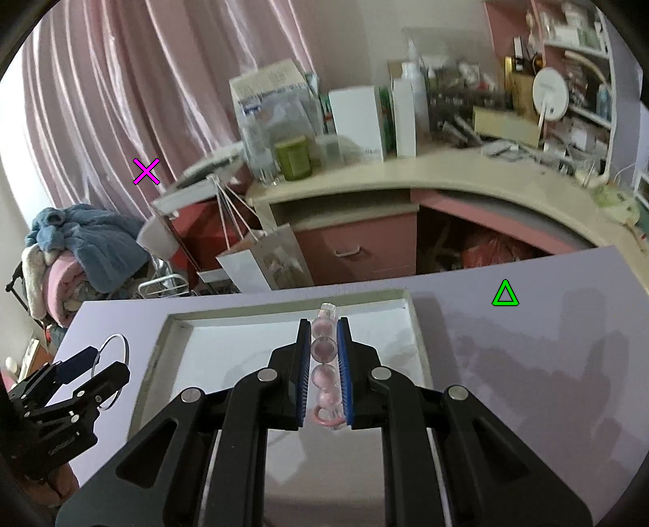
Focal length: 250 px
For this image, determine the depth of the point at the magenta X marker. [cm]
approximately 77.7 centimeters

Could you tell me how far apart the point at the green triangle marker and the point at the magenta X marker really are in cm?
approximately 114.8 centimeters

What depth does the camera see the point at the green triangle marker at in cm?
approximately 22.1 centimeters

